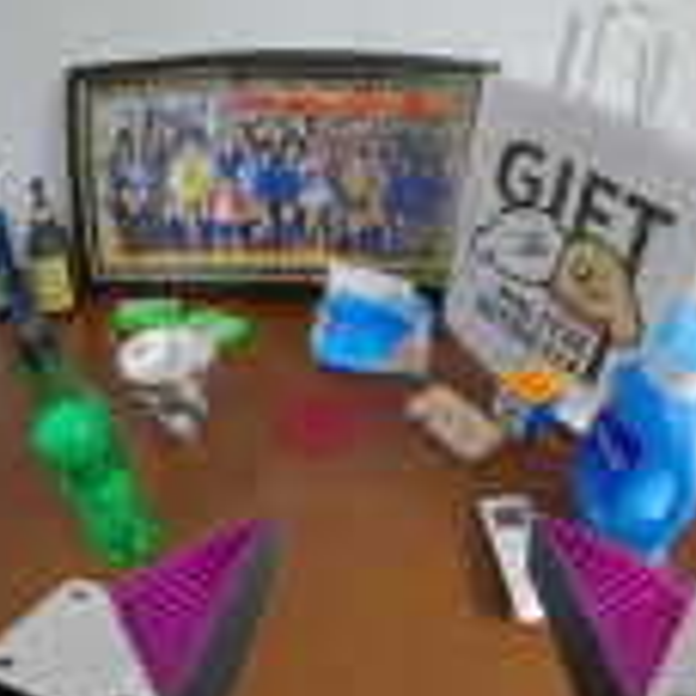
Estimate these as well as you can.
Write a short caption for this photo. A gripper reaches over a brown table scattered with everyday household items.
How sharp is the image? The image is blurry and low in resolution, so fine details and small print are hard to make out.
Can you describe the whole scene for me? A brown tabletop holds a green bottle, a paper cup, a blue packet, a puzzle cube, a white remote and a large blue bottle, with a round red mat near the middle. Behind them stand a framed group picture and a white gift bag with cartoon dogs on it. The two jaws of a gripper with ridged magenta pads show at the bottom.
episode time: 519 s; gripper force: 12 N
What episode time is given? The episode time given is 519 s.
Out of the spot at (479,662) and the spot at (576,314), which is closer in? Reply in plain English. The spot at (479,662) is in front.
